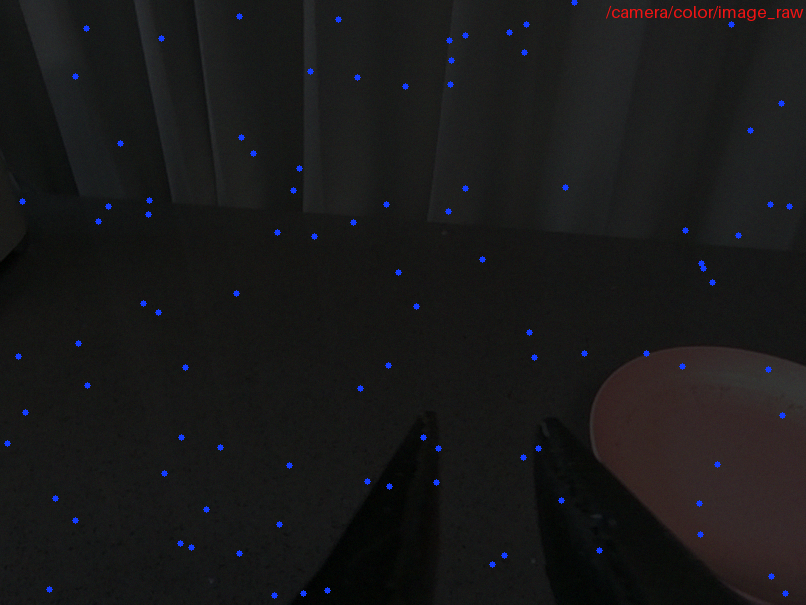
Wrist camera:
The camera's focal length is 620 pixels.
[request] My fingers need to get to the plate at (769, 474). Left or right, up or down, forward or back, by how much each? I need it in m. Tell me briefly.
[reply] Should be 0.217 m right, 0.229 m down and 0.217 m forward.
